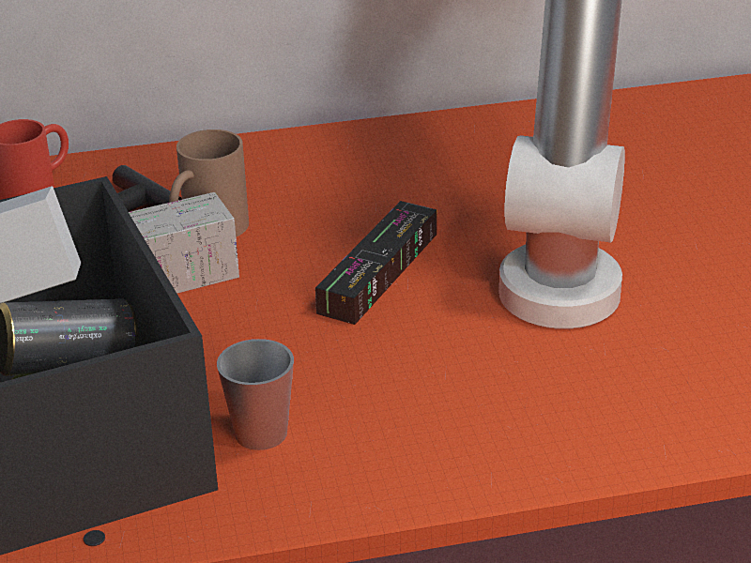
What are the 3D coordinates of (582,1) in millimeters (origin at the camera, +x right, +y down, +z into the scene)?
(196, -266, 1408)

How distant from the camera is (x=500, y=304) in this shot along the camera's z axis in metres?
1.566

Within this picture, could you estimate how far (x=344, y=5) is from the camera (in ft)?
6.450

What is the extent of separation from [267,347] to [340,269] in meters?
0.211

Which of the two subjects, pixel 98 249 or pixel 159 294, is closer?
pixel 159 294

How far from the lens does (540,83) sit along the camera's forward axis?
146.1cm

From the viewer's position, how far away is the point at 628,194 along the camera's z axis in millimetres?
1751

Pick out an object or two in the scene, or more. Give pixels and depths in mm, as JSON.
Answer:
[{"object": "mug", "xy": [27, 157], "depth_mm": 1725}, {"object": "box", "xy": [375, 263], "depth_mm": 1574}]

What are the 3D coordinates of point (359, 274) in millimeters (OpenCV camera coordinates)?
(-17, -7, 1556)

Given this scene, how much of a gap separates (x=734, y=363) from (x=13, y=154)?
0.844m

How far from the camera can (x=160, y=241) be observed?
1.554 meters

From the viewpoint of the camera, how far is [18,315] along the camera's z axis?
132.1 cm

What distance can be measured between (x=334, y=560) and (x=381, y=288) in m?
0.378

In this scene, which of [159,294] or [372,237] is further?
[372,237]

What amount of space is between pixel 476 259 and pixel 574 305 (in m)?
0.169

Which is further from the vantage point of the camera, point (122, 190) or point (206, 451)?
point (122, 190)

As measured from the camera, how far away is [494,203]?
1.742m

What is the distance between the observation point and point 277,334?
152.9cm
